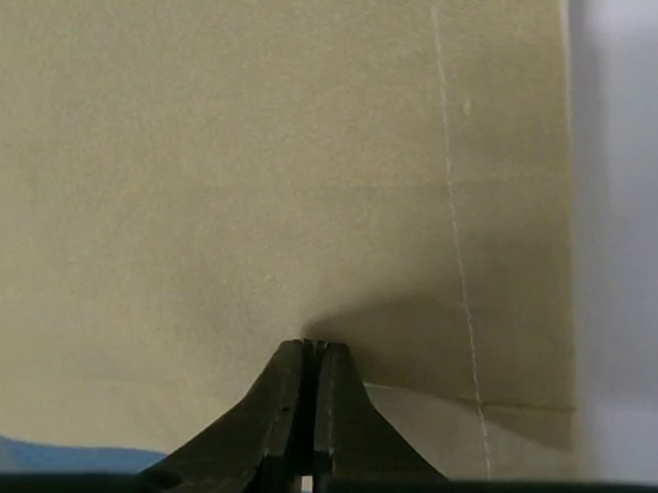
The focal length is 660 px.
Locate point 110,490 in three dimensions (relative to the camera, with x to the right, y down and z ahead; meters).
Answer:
(-0.011, 0.013, 0.034)

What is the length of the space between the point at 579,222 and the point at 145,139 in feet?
0.29

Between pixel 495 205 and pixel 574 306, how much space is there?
0.081ft

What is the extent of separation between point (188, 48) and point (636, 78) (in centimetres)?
8.0

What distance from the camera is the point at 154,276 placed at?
0.507 ft

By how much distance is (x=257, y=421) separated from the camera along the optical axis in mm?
96

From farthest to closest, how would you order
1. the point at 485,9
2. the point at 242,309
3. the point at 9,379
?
the point at 9,379 → the point at 242,309 → the point at 485,9

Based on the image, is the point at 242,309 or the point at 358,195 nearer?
the point at 358,195

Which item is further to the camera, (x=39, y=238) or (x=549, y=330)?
(x=39, y=238)

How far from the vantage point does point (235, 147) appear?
0.13m

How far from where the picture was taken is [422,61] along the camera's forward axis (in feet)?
0.37

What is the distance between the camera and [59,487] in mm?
33

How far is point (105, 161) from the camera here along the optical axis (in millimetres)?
146

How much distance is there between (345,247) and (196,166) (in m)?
0.04

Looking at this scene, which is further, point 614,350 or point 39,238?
point 39,238

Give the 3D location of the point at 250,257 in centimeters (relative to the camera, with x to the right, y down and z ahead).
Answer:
(-1.7, 0.2, 14.2)

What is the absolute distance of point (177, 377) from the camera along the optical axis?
0.17m

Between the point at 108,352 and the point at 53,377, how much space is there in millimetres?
25

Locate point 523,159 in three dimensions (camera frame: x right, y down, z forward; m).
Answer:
(0.033, -0.015, 0.114)

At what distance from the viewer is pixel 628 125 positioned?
0.351 ft

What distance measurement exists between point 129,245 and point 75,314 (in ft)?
0.10

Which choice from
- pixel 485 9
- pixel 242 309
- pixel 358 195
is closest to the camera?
pixel 485 9

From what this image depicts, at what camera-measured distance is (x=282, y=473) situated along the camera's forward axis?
82 millimetres
